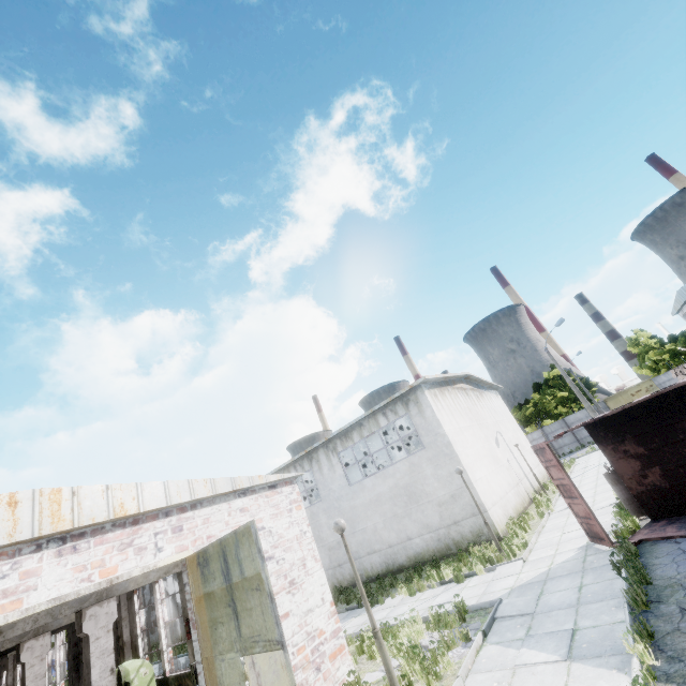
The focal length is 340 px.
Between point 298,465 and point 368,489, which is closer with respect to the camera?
point 368,489

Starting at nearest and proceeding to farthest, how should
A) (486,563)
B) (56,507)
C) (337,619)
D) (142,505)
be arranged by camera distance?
(56,507), (142,505), (337,619), (486,563)

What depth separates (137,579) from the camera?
10.7 m

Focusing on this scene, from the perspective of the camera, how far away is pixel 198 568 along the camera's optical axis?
6664 mm

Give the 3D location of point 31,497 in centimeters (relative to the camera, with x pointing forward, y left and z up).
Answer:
(571, 519, -258)

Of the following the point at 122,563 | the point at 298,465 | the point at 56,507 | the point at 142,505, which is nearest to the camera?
the point at 56,507

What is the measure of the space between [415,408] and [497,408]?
42.4 ft

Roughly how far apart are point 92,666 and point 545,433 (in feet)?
153

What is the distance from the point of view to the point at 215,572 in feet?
20.5

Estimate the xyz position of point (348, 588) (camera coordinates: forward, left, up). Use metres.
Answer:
(18.28, -0.31, -13.11)

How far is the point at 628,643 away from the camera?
539 cm

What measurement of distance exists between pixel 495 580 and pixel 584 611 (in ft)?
14.6

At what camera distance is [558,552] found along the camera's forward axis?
1098 centimetres

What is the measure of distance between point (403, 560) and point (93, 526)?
52.7ft

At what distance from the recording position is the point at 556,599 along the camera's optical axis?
8.08m

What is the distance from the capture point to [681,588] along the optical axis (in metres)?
6.43

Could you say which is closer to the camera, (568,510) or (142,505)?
(142,505)

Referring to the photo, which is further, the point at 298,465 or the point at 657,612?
the point at 298,465

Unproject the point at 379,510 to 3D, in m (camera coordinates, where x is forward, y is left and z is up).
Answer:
(19.08, -2.06, -9.33)

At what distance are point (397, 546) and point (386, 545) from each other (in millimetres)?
663

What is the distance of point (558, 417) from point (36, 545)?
51.0 m

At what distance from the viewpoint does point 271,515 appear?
9039mm

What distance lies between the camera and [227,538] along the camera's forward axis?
609 cm
